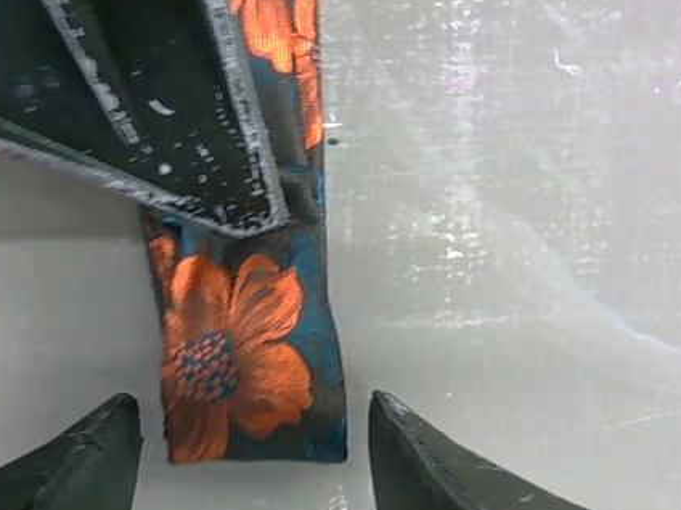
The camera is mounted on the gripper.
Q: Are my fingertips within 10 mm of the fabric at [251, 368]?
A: no
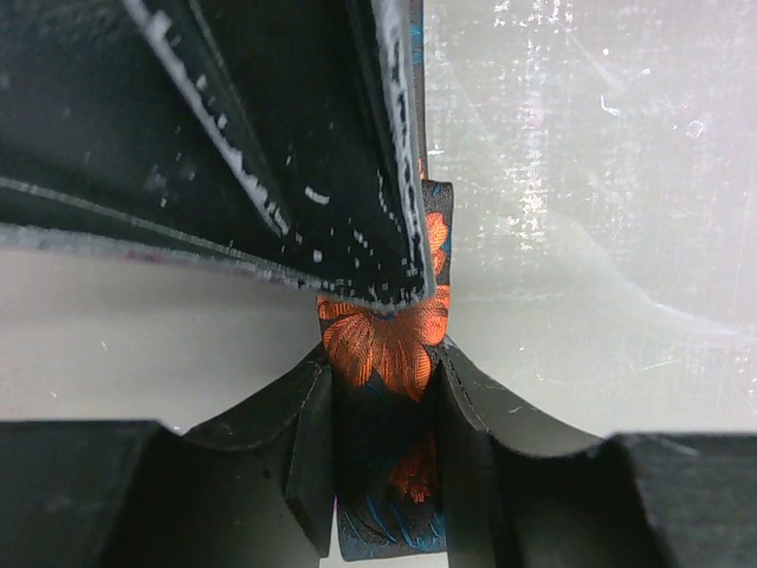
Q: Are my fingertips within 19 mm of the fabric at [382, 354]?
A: no
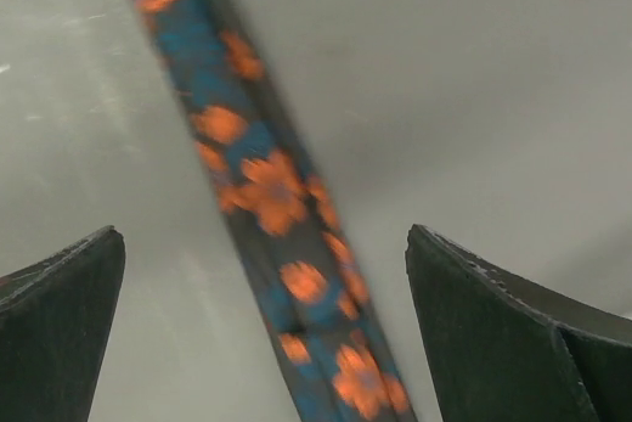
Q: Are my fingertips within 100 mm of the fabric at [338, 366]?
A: no
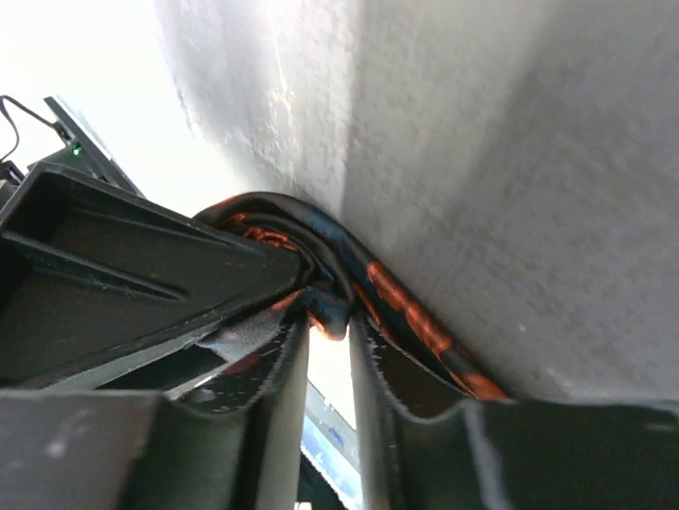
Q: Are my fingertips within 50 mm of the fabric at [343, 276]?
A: yes
